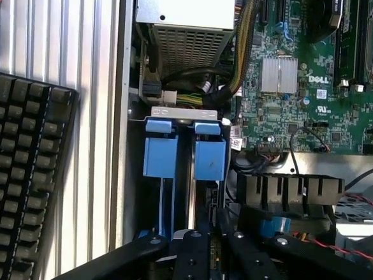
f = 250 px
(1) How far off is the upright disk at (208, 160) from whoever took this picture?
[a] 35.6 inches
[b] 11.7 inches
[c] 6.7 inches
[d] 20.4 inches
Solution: [c] 6.7 inches
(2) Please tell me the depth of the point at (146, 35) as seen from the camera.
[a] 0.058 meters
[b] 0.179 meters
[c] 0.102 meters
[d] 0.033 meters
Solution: [b] 0.179 meters
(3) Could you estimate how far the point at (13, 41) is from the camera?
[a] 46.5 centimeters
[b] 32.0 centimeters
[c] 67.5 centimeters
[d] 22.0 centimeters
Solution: [b] 32.0 centimeters
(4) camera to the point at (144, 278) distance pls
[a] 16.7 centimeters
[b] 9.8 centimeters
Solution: [b] 9.8 centimeters
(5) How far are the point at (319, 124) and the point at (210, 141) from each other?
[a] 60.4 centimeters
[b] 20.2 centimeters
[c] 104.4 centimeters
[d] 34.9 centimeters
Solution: [b] 20.2 centimeters
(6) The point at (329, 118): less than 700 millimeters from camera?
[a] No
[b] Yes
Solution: [b] Yes
